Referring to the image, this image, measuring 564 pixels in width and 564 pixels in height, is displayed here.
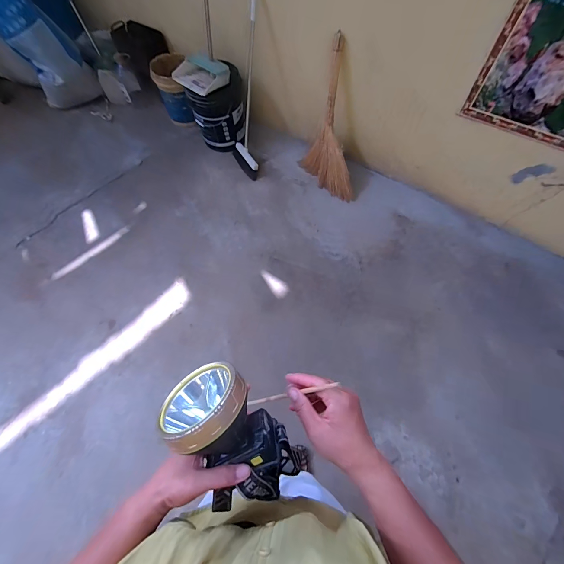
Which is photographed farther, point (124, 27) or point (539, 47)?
point (124, 27)

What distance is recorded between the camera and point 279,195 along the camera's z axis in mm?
1841

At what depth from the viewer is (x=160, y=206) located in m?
1.812

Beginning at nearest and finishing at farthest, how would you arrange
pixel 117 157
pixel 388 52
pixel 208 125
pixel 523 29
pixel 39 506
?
pixel 523 29, pixel 39 506, pixel 388 52, pixel 208 125, pixel 117 157

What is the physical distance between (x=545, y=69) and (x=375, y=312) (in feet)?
3.683

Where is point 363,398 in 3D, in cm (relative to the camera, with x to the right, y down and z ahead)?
(39.0, 55.5, 136.9)

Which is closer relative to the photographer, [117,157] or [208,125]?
[208,125]

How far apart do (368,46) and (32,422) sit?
7.698ft

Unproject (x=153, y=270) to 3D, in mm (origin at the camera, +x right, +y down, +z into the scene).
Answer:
(-714, -66, 1595)

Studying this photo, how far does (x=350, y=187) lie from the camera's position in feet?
5.679

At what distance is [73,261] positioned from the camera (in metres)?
1.648

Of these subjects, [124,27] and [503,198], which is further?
[124,27]

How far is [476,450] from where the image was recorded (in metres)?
1.198

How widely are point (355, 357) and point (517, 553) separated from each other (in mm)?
902

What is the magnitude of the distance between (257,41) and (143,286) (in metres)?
1.502

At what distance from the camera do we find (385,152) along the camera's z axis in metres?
1.678

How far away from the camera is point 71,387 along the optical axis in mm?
1303

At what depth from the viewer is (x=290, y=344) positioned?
145.0cm

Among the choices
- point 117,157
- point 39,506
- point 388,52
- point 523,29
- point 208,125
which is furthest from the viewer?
point 117,157

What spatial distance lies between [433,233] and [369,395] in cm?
95.7

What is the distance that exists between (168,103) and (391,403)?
240.9cm

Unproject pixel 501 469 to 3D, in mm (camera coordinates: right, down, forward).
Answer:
(903, 770, 1179)

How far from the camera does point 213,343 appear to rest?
1.403m
